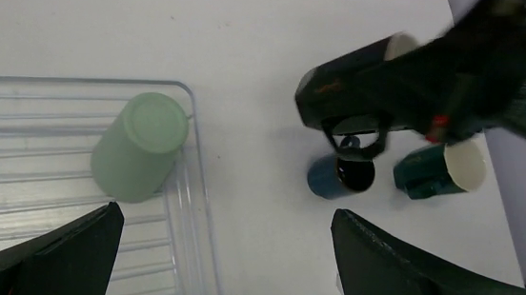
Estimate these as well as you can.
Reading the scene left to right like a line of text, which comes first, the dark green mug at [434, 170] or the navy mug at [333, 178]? the navy mug
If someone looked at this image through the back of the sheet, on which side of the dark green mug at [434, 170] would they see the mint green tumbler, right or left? right
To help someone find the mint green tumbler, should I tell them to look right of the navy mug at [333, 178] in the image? no
